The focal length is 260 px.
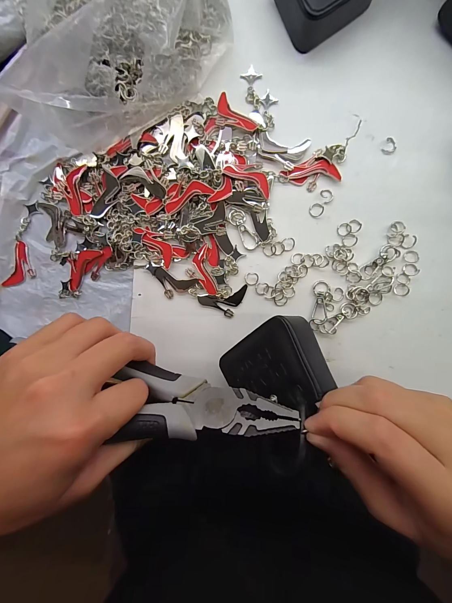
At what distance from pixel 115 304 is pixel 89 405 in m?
0.14

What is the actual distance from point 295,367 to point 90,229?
0.21 m

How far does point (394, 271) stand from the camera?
0.24 meters

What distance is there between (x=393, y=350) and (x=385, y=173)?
0.531 feet

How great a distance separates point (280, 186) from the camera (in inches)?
9.50

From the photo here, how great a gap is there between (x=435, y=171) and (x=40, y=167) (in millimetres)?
358

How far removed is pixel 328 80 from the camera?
0.777 ft

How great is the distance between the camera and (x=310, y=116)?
9.37 inches

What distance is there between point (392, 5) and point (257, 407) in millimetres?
356

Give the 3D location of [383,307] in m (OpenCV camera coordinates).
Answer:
(0.145, 0.005, 0.243)

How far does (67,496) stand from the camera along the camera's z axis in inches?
5.06

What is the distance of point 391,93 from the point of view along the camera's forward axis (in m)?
0.23

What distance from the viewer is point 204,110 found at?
0.779 feet

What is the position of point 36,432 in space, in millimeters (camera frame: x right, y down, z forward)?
(-83, 57, 115)

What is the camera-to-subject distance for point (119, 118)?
0.23 meters

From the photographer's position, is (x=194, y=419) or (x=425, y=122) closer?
(x=194, y=419)

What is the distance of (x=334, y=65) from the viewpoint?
0.23 m

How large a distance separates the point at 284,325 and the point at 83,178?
225mm

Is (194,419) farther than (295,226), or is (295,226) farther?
(295,226)

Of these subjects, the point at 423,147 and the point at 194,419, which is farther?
the point at 423,147

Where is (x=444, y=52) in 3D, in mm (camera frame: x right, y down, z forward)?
(191, -218, 231)
